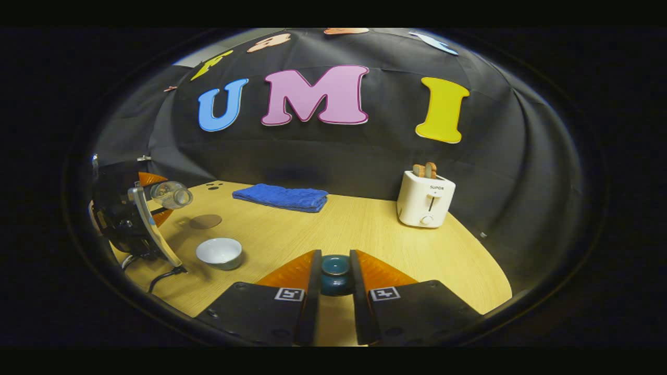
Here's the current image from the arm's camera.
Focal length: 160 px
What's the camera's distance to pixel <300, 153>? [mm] 544 millimetres, roughly.
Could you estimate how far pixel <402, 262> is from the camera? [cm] 25.3 centimetres from the camera.
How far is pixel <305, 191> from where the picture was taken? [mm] Approximately 575 millimetres.
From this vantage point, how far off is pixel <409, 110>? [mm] It's 377 millimetres away.
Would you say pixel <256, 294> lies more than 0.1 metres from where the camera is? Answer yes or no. No
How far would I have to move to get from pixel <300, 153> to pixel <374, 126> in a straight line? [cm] Straight line: 28.1 centimetres.
